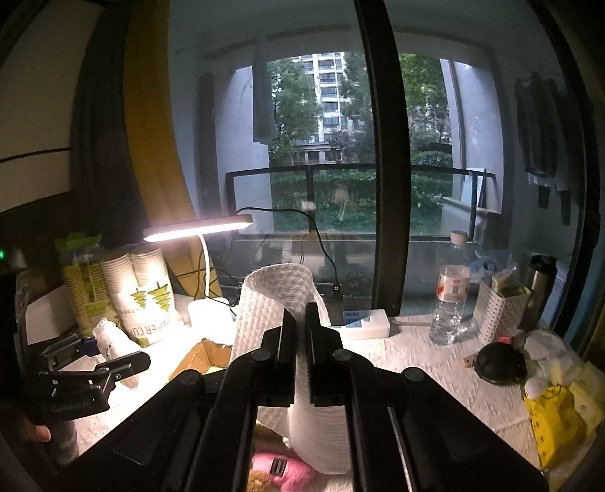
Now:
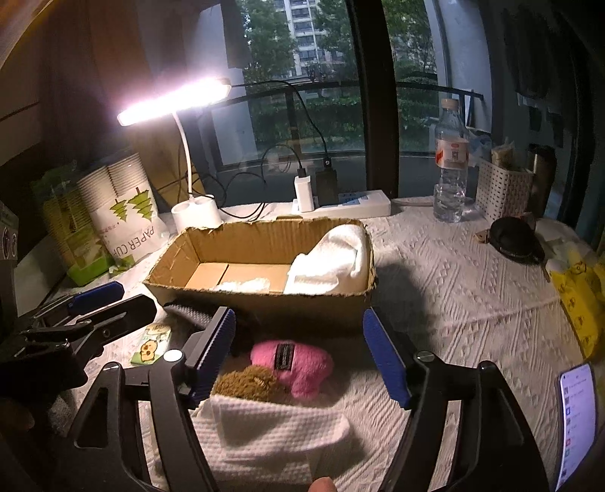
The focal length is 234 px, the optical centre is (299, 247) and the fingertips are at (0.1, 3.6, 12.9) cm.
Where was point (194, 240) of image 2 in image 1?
[208, 348]
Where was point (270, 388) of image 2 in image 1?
[265, 486]
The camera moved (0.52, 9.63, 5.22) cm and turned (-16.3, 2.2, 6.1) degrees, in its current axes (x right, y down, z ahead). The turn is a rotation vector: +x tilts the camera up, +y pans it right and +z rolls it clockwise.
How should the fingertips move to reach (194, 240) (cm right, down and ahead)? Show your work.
In image 1: (208, 348)
Lens distortion: too large to triangulate
Estimated depth ≈ 33.6 cm
Right of the camera ≈ -16.2 cm
Down from the camera ≈ -1.0 cm
From the fingertips = (right, down, depth) - fingertips = (-16.2, -1.0, 33.6) - (0.1, 3.6, 12.9) = (-16.3, -4.6, 20.7) cm
Between the fingers? no
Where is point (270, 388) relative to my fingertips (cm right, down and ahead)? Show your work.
In image 1: (265, 486)
Lens distortion: too large to triangulate
Estimated depth ≈ 15.8 cm
Right of the camera ≈ -2.3 cm
Down from the camera ≈ 11.1 cm
From the fingertips = (right, down, depth) - fingertips = (-2.3, 11.1, 15.8) - (0.1, 3.6, 12.9) = (-2.4, 7.5, 2.9) cm
Between the fingers? no
